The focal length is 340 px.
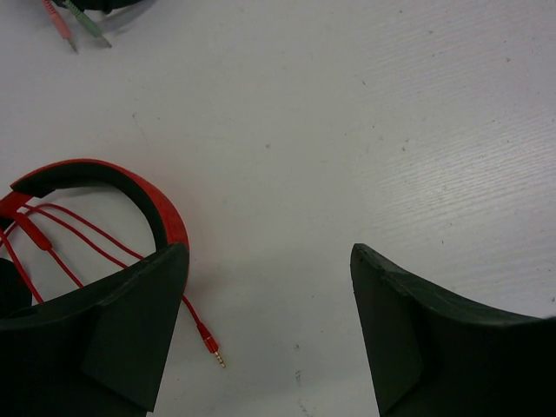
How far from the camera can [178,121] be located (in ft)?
0.93

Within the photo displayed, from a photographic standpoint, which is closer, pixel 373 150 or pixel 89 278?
pixel 373 150

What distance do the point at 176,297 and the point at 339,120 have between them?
0.18 m

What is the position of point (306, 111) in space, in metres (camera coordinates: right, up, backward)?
(0.020, 0.078, -0.260)

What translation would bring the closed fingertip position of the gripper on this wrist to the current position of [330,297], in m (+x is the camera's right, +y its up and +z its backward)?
(0.042, -0.044, -0.095)

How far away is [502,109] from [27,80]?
407 millimetres

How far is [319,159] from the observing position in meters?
0.25

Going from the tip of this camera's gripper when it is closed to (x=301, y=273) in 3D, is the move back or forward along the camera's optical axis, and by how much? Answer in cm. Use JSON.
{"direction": "forward", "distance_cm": 10.1}

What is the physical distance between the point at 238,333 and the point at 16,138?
276mm

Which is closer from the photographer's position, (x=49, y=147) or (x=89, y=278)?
(x=89, y=278)

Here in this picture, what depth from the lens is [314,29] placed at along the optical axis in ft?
0.87

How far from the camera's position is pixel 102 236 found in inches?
11.27

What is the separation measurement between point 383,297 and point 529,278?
0.579ft

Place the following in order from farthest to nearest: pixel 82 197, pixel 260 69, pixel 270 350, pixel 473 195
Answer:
1. pixel 82 197
2. pixel 260 69
3. pixel 270 350
4. pixel 473 195

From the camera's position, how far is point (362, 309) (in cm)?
12.9

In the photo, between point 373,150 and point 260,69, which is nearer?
point 373,150

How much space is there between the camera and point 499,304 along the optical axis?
8.69 inches

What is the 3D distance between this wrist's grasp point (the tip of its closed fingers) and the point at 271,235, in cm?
10.8

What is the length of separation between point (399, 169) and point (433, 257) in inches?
2.58

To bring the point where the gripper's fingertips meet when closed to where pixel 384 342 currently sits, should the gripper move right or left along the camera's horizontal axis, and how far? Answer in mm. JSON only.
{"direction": "right", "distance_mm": 37}

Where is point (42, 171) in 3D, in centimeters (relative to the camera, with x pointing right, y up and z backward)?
(-18.4, 3.2, -26.0)

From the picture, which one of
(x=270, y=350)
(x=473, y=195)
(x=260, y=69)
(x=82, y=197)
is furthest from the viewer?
(x=82, y=197)

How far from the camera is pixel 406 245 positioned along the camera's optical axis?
9.30 inches

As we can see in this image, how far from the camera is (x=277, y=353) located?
249 millimetres

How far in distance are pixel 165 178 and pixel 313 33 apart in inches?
6.51

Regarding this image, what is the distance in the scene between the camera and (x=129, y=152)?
289mm

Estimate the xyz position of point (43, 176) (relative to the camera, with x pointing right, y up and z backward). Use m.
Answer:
(-0.184, 0.028, -0.261)
